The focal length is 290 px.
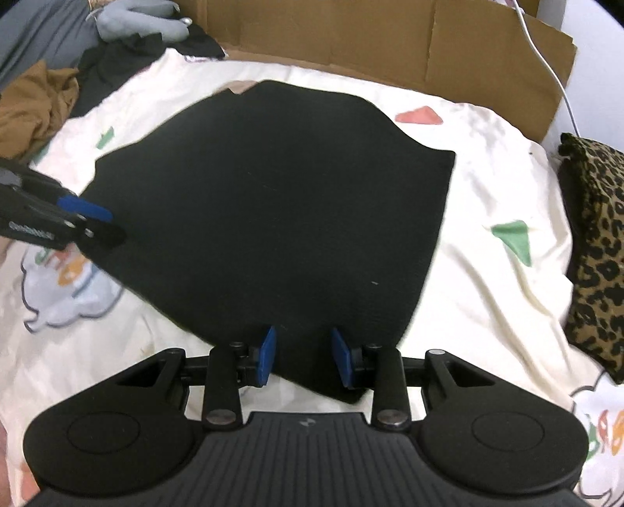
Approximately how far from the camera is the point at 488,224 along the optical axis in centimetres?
22.5

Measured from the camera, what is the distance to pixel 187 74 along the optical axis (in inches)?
17.49

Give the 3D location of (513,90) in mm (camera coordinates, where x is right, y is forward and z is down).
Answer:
(336, 314, -284)

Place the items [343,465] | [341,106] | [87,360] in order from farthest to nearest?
[341,106] → [87,360] → [343,465]

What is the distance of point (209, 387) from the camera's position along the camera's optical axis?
6.6 cm

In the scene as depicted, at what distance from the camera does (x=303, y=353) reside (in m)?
0.164

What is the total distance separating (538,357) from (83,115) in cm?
78.6

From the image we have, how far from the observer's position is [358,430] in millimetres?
52

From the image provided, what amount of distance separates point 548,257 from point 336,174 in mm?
214

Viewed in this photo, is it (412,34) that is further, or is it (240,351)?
(412,34)

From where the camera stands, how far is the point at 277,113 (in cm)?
27.1

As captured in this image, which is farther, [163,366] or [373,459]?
[163,366]

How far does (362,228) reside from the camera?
0.669 feet

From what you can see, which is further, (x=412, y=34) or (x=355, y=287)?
(x=412, y=34)

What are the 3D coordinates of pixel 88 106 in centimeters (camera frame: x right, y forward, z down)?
(-46.5, 40.0, -33.2)

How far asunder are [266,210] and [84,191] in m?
0.234

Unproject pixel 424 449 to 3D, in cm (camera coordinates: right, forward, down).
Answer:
(2.3, 4.5, 3.8)

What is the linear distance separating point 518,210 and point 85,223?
0.375m

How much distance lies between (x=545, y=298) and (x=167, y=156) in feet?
1.257

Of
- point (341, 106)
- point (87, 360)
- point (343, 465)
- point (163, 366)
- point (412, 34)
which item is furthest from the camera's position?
point (412, 34)

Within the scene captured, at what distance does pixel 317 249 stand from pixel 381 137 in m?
0.143

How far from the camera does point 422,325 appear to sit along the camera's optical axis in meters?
0.180

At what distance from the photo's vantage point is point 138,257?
200 millimetres
